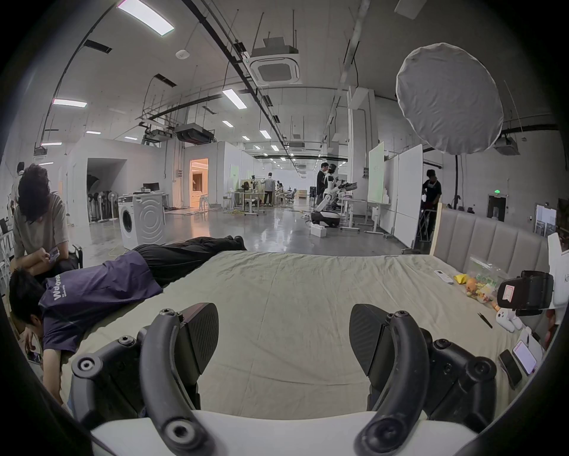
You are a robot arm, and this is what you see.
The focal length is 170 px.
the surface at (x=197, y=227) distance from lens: 377.8 cm
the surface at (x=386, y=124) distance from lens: 519.0 cm
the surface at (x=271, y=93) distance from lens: 533.3 cm
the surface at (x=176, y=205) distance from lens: 632.3 cm
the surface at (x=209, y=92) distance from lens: 416.4 cm
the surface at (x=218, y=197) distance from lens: 666.9 cm
